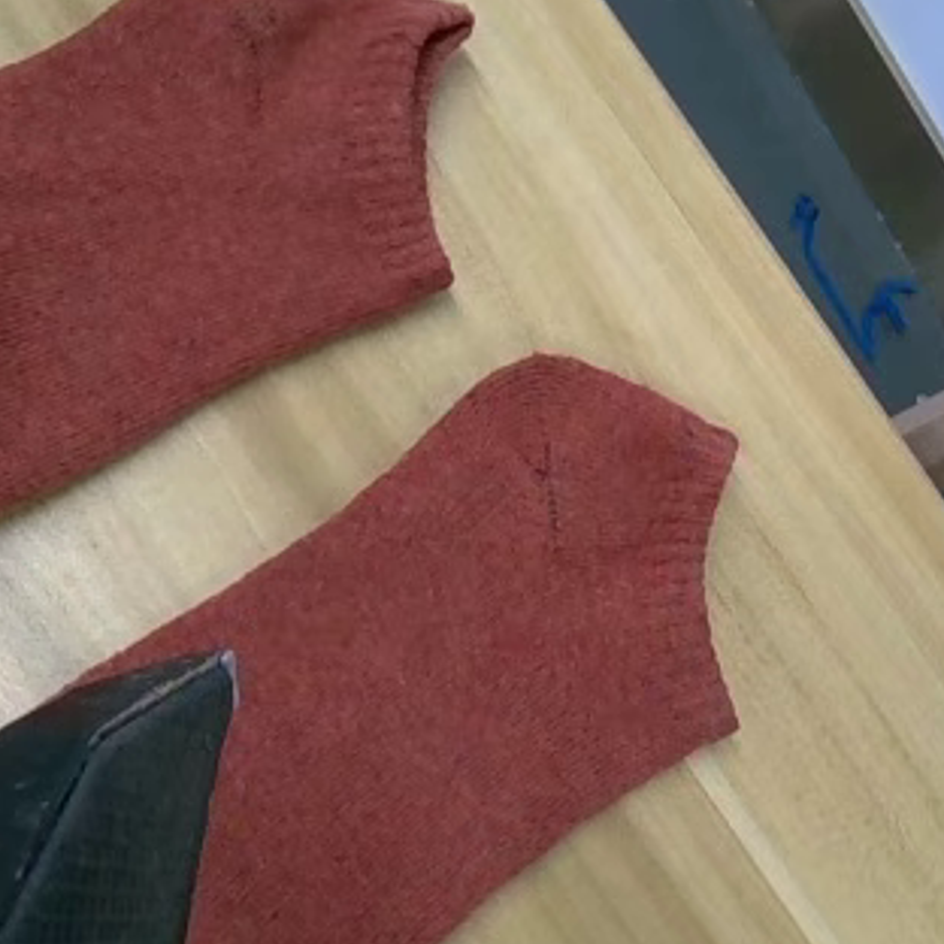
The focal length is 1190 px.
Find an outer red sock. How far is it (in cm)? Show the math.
Pixel: (443, 694)
Endpoints: (280, 558), (514, 873)
Size in pixels = √((514 − 280)² + (873 − 558)²) = 392 px
Real size ≈ 7.5 cm
Depth = focal length × real size ÷ size in pixels = 1190 × 7.5 ÷ 392 = 22.8 cm
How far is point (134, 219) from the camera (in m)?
0.234
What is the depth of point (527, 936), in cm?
22.2
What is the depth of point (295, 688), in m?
0.220
